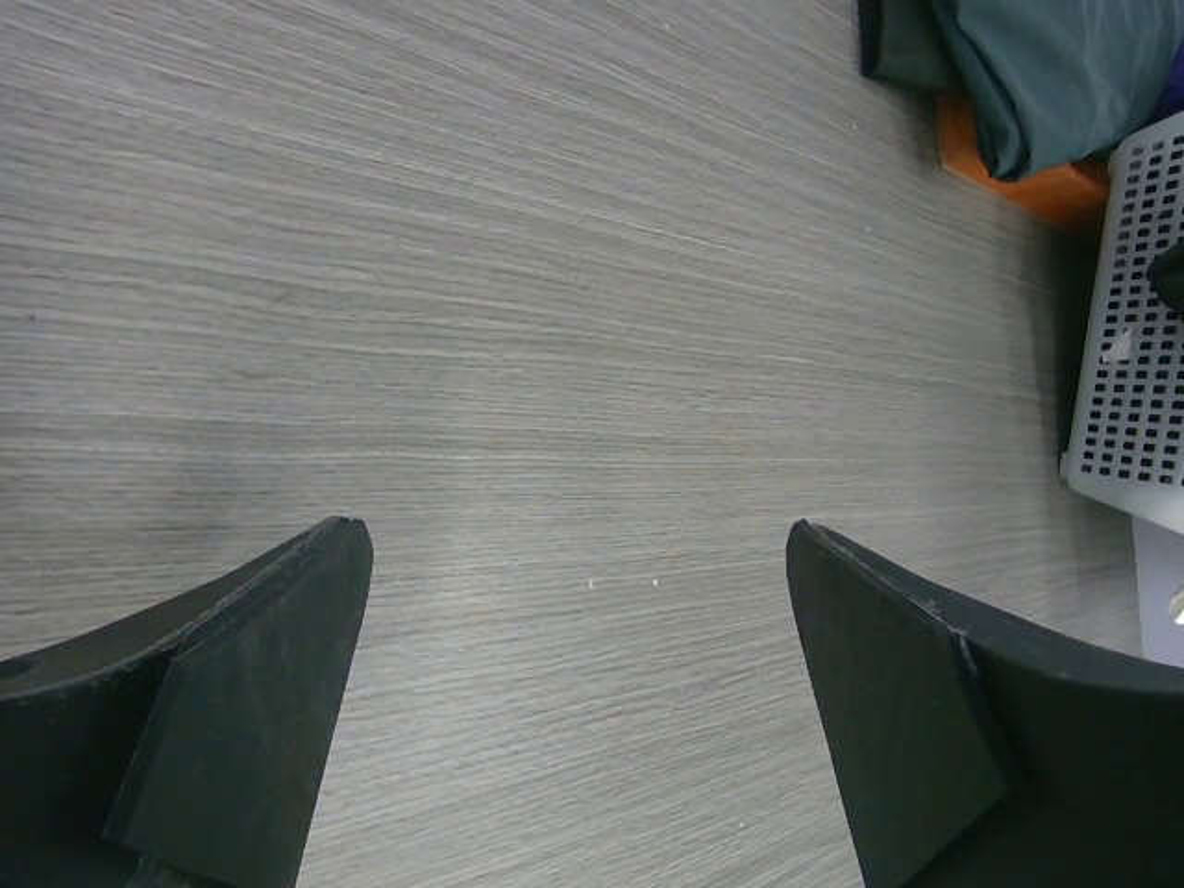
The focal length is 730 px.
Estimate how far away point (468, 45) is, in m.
0.28
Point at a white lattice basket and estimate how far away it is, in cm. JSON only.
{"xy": [1123, 457], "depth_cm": 52.6}
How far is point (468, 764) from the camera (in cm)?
25.5
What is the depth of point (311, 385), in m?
0.23
